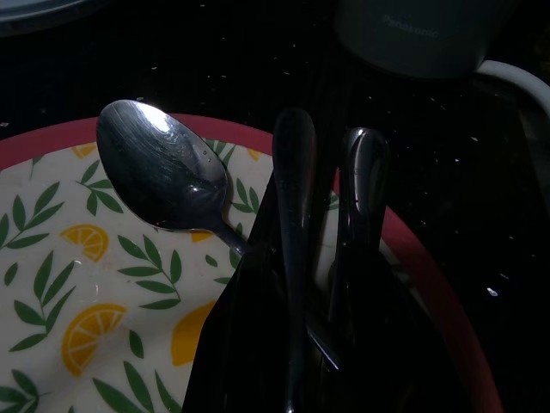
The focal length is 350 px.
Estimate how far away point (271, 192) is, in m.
0.143
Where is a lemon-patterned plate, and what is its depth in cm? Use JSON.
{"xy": [107, 296], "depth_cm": 12.0}
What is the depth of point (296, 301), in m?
0.098
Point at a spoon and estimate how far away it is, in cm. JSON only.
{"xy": [168, 176], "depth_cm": 13.7}
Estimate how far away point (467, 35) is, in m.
0.193
